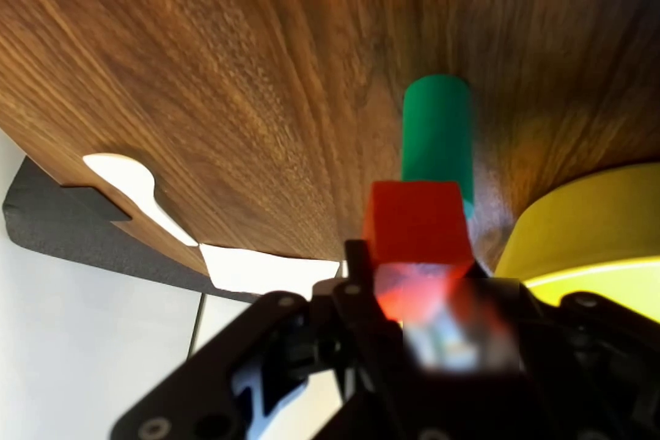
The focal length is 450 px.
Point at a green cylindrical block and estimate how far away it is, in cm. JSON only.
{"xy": [437, 101], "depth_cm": 18.5}
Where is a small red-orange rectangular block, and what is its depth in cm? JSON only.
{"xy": [415, 231], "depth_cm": 13.7}
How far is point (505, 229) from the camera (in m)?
0.32
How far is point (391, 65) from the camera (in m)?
0.19
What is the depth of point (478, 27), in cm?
16.9
